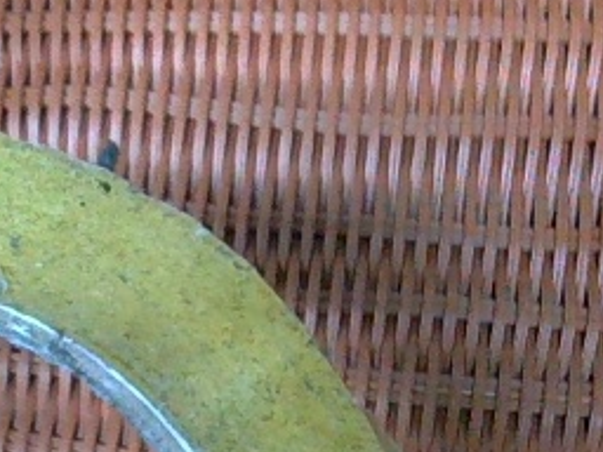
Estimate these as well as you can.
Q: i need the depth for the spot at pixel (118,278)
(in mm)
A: approx. 82 mm
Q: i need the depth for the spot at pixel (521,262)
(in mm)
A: approx. 218 mm
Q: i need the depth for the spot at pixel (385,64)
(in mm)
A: approx. 233 mm
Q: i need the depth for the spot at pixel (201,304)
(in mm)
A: approx. 83 mm
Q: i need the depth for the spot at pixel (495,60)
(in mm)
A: approx. 232 mm
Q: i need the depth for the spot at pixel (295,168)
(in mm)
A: approx. 227 mm
